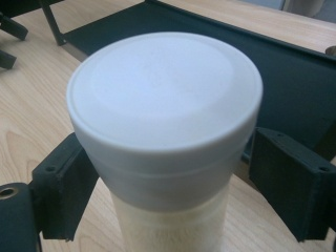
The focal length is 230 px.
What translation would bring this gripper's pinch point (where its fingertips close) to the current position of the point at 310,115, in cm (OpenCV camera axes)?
(13.0, -1.7, 10.7)

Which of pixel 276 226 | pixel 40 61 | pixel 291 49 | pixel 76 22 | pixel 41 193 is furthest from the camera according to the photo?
pixel 76 22

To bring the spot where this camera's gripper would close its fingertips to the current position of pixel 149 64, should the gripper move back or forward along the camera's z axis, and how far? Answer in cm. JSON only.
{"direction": "back", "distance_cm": 3.8}

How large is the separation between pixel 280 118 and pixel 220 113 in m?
0.184

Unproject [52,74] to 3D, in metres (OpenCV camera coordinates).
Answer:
(-0.165, -0.074, 0.314)

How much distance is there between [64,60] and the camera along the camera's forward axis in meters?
0.338

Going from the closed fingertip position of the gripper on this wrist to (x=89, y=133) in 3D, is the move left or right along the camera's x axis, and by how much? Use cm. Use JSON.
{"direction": "left", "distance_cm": 2.2}

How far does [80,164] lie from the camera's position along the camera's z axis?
7.4 cm

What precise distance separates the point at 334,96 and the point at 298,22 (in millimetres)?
221

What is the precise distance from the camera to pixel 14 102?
0.273m

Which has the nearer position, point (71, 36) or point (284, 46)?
point (284, 46)

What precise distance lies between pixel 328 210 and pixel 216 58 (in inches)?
2.18

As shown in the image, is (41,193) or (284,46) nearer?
(41,193)

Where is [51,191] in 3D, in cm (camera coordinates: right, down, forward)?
(-3.3, 1.8, 6.2)

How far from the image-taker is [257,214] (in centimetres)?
17.4

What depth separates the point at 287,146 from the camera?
0.081 m

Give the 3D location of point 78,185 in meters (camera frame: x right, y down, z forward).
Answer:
(-0.029, 0.019, 0.073)

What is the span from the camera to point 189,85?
0.067 metres

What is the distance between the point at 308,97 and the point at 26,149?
0.944ft

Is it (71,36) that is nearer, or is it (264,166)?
(264,166)

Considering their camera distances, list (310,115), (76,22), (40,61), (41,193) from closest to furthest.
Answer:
(41,193) < (310,115) < (40,61) < (76,22)

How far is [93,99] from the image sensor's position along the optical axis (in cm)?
6.4

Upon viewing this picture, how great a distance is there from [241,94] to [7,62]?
0.369 metres

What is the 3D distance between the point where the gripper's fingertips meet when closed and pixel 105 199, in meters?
0.102

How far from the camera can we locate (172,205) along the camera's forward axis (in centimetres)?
6.9

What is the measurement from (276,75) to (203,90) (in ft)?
0.758

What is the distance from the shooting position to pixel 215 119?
0.191ft
